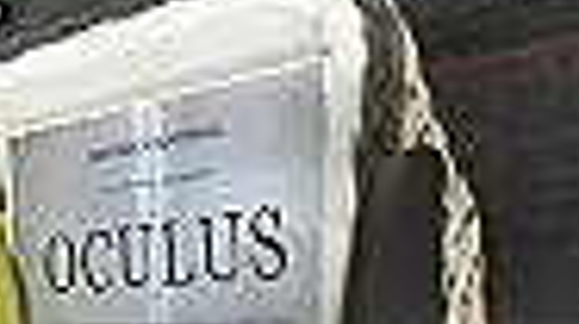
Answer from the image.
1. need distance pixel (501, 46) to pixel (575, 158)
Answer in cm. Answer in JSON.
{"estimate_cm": 10.5}
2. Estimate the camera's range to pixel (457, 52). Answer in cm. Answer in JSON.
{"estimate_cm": 46.6}
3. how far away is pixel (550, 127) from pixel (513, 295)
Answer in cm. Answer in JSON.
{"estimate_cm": 12.7}
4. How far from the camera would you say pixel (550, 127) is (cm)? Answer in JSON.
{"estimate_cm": 42.4}
